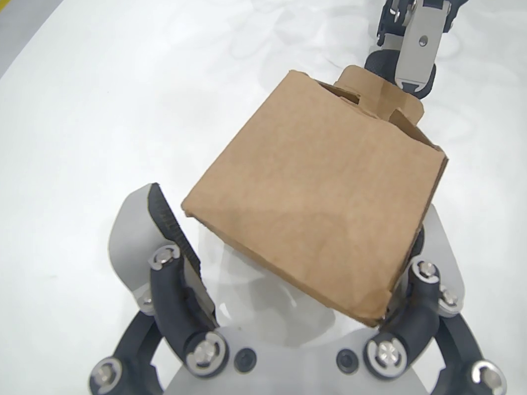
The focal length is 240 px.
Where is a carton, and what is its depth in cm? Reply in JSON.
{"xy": [317, 206], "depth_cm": 8.7}
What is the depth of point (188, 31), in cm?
21.9
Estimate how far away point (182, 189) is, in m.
0.166
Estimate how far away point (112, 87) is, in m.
0.190
